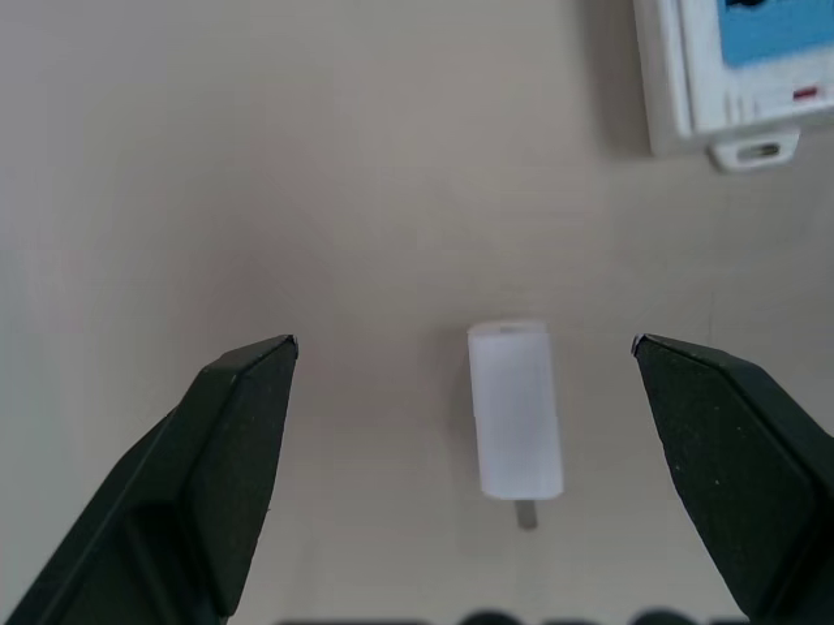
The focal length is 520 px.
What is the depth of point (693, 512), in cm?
8.2
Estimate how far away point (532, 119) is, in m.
0.154
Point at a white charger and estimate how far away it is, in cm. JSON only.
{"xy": [516, 410], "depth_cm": 14.5}
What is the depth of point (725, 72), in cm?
11.9
